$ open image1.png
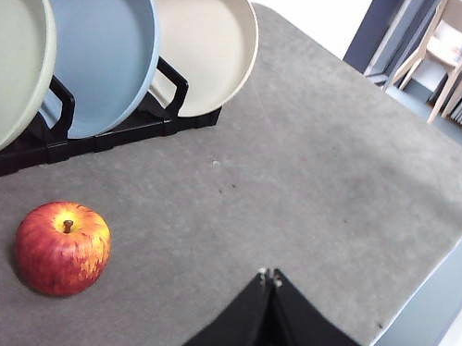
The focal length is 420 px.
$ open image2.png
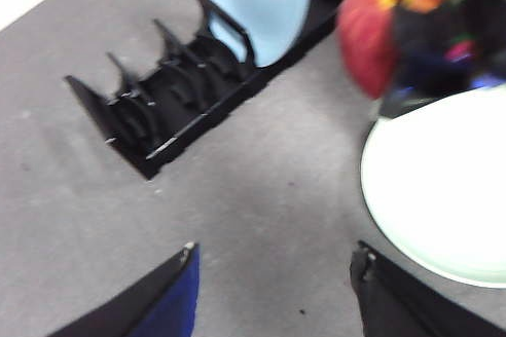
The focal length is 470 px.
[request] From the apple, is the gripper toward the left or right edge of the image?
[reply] left
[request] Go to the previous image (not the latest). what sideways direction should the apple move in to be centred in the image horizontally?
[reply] right
